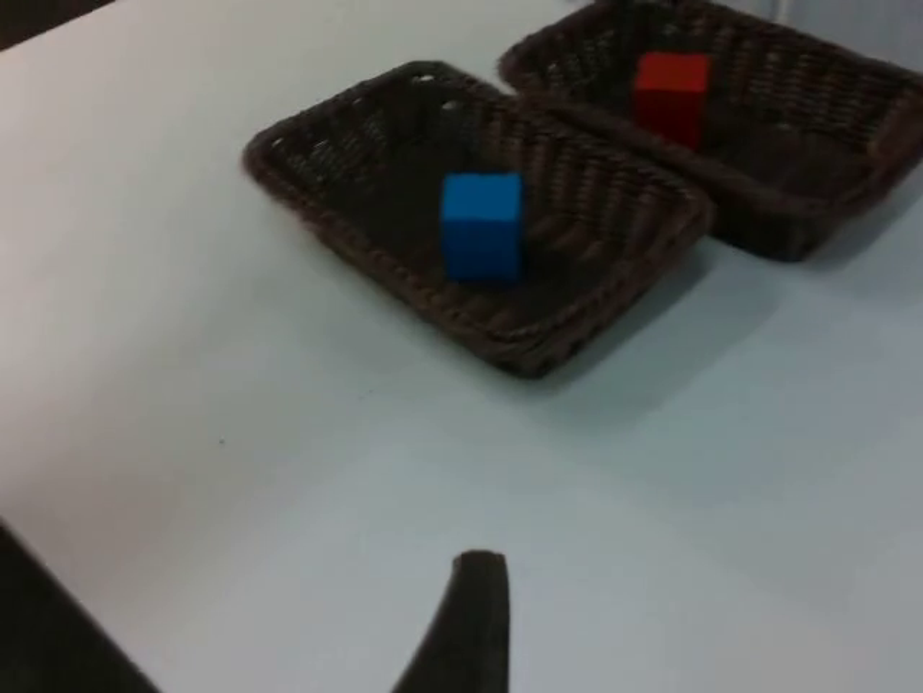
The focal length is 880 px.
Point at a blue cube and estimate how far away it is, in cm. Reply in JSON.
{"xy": [482, 205], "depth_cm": 55.7}
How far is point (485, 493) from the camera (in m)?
0.483
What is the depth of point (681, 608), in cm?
43.0
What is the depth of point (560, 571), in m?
0.448
